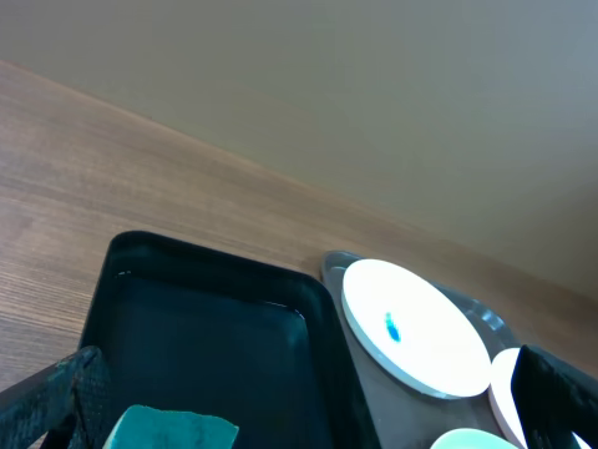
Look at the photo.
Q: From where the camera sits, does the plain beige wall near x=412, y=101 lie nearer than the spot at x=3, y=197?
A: no
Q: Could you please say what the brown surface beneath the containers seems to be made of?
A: Wood
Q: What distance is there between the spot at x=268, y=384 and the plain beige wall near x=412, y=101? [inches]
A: 18.4
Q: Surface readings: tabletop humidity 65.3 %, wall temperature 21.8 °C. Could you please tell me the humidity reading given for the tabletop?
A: 65.3 %
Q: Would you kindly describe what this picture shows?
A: A wooden surface against a plain wall holds a black bin with a teal item in it, beside a grey tray with white and pale green dishes, with dark gripper fingers at the lower edges.
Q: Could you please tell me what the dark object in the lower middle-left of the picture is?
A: A black tray or bin
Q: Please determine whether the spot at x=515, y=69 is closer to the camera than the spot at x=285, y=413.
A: no
